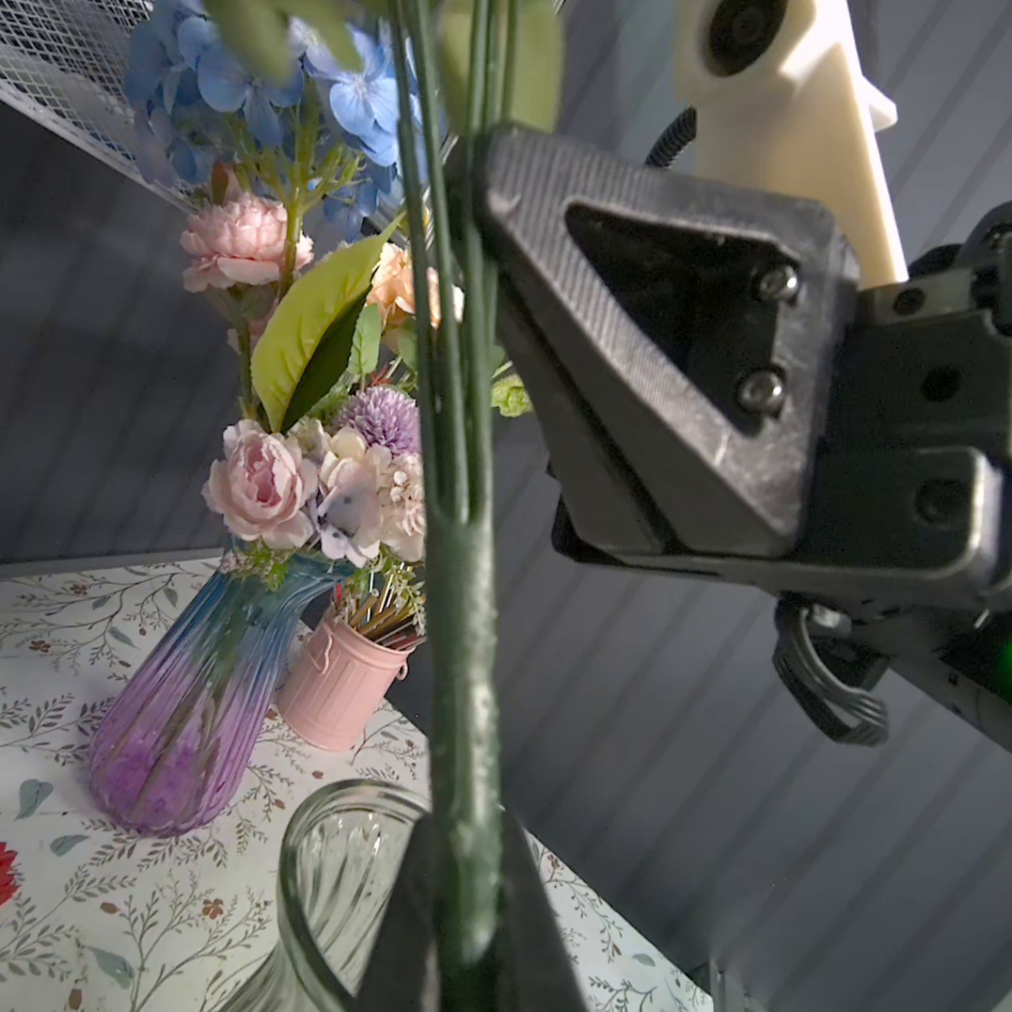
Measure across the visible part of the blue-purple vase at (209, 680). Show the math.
Real size ≈ 8.5 cm
Edge pixels: (152, 650), (266, 710)
Size in pixels = √((266 - 152)² + (710 - 650)²) = 129 px
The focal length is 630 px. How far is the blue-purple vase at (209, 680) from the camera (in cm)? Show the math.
Distance from the camera = focal length · real size / size in pixels = 630 · 8.5 / 129 = 41.5 cm
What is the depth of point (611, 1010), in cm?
53.2
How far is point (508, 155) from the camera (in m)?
0.094
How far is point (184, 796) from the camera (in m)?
0.424
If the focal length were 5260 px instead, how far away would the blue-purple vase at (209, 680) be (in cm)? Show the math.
Distance from the camera = focal length · real size / size in pixels = 5260 · 8.5 / 129 = 346.6 cm
